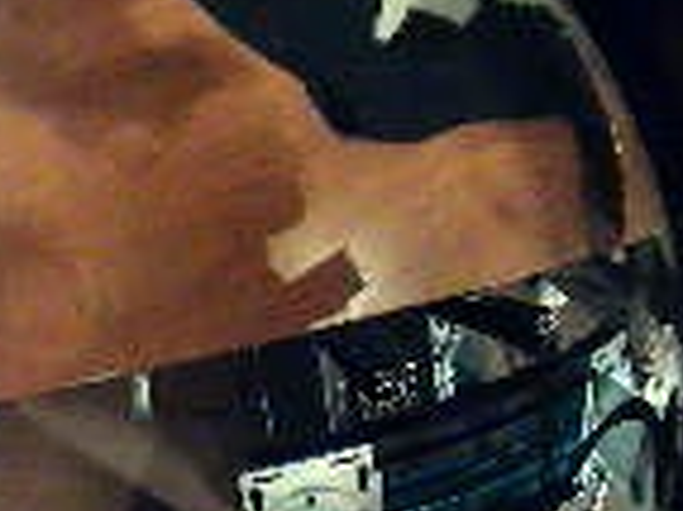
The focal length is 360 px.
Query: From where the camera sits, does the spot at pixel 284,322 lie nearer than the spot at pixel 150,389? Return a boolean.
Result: true
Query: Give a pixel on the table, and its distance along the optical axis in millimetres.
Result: 50,164, 223 millimetres
